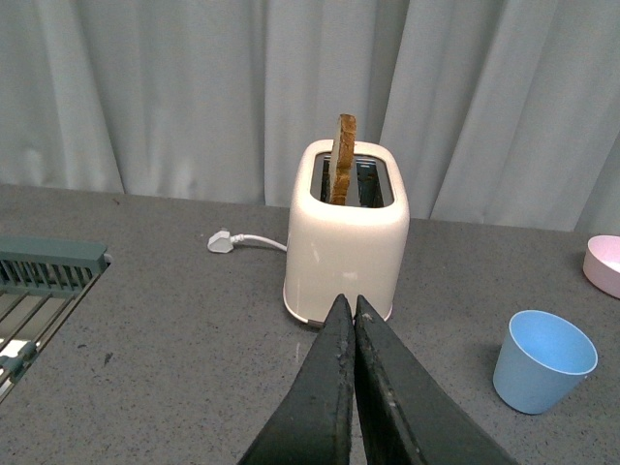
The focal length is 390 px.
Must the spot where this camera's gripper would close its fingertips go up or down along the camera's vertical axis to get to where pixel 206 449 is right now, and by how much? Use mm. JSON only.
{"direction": "down", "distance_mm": 174}

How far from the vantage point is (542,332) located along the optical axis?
40.0cm

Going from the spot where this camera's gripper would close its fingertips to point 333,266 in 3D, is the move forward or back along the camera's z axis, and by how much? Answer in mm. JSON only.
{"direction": "forward", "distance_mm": 311}

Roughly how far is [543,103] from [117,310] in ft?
2.232

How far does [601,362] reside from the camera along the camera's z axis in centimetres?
45.8

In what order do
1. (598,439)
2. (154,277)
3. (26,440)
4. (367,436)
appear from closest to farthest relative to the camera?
(367,436) < (26,440) < (598,439) < (154,277)

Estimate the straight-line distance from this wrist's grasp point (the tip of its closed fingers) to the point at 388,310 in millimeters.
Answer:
389

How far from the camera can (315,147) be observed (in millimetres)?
518

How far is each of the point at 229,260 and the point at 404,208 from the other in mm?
288

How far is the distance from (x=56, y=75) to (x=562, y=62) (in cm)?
77.9

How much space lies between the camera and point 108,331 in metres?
0.455

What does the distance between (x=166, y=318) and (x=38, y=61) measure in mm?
493

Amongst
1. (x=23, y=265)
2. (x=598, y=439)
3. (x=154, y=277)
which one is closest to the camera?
(x=598, y=439)

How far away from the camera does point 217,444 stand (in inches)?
13.89

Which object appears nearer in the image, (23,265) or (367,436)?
(367,436)

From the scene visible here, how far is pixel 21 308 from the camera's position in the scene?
0.547 meters

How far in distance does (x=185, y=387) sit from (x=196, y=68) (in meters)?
0.475

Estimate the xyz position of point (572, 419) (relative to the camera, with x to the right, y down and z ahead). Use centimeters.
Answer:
(27.0, 18.7, 39.3)

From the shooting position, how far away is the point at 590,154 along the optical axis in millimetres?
629

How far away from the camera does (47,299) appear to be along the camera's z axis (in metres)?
0.567

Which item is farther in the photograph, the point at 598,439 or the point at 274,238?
the point at 274,238

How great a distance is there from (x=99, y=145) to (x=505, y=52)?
675 mm

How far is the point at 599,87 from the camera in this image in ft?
1.866

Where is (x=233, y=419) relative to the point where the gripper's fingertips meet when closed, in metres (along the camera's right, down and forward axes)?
(-0.083, 0.158, 0.271)

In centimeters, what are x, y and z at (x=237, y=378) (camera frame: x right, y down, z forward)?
(-7.6, 14.9, 41.1)

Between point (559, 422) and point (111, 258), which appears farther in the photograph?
point (111, 258)

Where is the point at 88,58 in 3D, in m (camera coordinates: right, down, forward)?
(-0.347, -0.283, 0.602)
